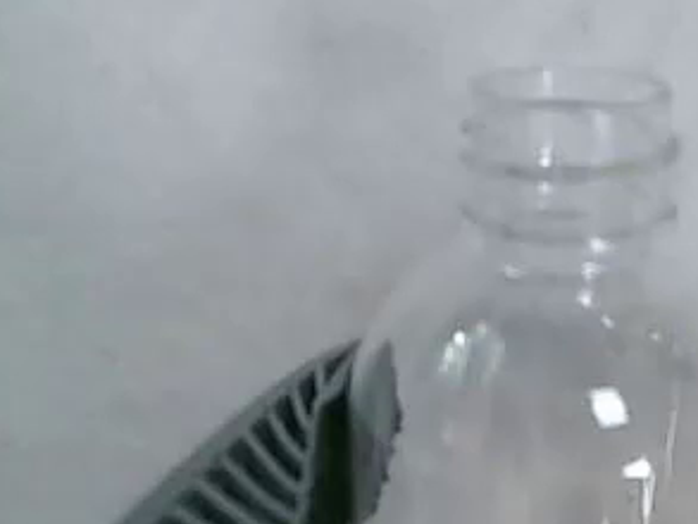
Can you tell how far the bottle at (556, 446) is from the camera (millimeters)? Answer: 128 mm.
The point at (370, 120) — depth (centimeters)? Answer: 13.2 cm.
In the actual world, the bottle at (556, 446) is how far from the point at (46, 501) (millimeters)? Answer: 70 mm.
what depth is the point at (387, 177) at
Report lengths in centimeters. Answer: 13.3 cm.
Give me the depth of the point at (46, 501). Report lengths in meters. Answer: 0.154 m.
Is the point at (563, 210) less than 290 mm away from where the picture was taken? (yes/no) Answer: Yes.
